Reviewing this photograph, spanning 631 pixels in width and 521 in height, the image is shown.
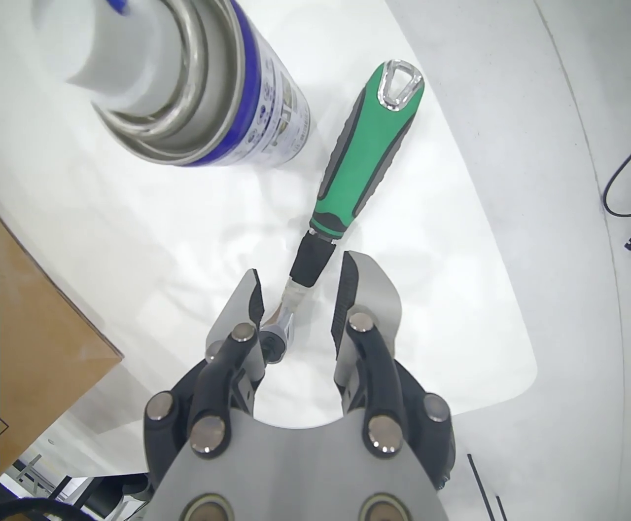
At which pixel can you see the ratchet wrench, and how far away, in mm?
(365, 148), 116 mm

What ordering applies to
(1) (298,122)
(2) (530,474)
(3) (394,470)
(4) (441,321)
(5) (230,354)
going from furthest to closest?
1. (2) (530,474)
2. (4) (441,321)
3. (1) (298,122)
4. (5) (230,354)
5. (3) (394,470)

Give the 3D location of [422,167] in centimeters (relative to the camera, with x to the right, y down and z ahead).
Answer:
(6.5, -5.5, 13.7)

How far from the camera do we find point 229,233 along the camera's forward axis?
173mm

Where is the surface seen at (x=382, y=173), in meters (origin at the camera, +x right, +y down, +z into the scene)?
(0.038, -0.046, 0.125)

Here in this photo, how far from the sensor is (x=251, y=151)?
0.260 feet

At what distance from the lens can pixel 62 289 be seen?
22.7cm

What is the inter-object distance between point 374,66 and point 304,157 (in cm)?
6.1

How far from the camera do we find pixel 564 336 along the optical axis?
78.1 centimetres

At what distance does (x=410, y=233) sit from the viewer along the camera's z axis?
6.03 inches

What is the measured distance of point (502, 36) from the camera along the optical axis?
0.51 meters

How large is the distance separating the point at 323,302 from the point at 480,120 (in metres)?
0.74

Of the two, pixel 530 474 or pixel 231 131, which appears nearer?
pixel 231 131

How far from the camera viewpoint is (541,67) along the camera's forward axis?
1.702ft

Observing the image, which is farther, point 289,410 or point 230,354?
point 289,410

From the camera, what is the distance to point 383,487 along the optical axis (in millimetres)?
48

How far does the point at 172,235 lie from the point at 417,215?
17.7cm

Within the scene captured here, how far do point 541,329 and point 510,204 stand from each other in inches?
18.74

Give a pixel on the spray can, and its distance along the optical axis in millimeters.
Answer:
(197, 98), 51 millimeters
